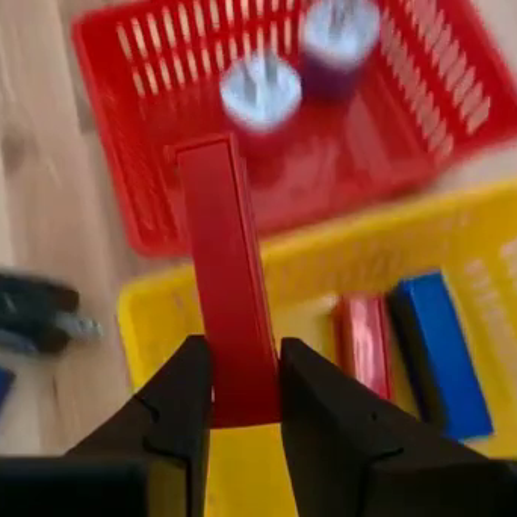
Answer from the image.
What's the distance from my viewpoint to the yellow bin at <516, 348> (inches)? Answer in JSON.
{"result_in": 7.5}
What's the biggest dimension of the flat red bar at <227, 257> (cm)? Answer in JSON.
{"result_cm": 5.8}
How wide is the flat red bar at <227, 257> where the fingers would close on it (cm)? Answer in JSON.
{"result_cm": 1.3}
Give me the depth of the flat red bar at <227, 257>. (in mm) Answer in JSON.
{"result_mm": 99}
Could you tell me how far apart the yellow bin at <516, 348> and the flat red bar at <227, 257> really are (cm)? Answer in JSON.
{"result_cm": 15.2}
